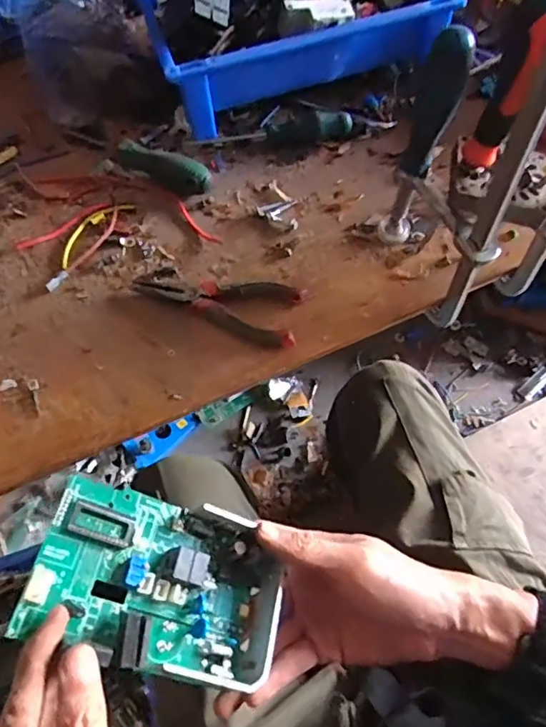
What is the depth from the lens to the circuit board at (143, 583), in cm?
30.6
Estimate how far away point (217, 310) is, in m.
0.46
